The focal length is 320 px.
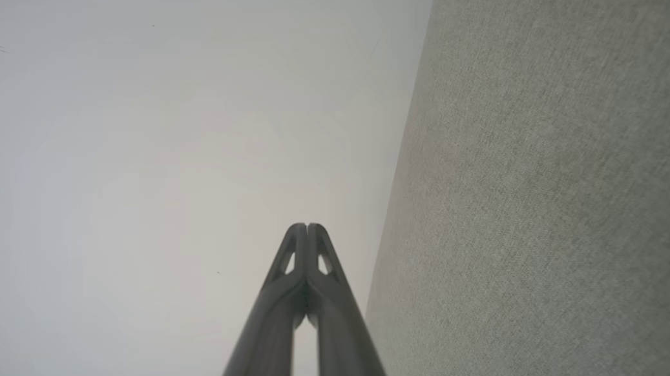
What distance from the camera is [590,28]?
0.140 meters

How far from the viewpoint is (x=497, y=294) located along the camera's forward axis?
206mm

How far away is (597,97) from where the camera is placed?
5.47 inches

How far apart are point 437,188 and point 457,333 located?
118 millimetres

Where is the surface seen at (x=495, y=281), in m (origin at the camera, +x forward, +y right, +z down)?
(0.209, 0.099, 0.058)

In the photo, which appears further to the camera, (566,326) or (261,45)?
(261,45)

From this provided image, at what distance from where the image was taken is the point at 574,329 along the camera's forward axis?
155 mm

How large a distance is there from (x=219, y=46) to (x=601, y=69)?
0.483 meters

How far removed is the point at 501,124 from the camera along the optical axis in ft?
0.661

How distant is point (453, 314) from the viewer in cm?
26.3

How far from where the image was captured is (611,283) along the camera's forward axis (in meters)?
0.137

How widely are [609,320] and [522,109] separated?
4.26 inches

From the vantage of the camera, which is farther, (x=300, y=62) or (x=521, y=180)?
(x=300, y=62)

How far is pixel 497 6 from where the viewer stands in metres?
0.204

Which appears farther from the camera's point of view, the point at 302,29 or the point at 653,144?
the point at 302,29

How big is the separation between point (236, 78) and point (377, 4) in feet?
0.824

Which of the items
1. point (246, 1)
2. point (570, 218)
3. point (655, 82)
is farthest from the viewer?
point (246, 1)

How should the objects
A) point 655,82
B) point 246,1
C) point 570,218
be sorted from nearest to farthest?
point 655,82 → point 570,218 → point 246,1

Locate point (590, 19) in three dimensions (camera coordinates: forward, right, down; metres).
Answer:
(0.140, 0.109, -0.072)

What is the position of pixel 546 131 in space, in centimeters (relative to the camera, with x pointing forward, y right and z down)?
(16.6, 10.5, -2.8)

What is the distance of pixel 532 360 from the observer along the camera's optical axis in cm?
18.1

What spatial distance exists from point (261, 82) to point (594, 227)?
475 mm

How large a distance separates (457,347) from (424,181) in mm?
145
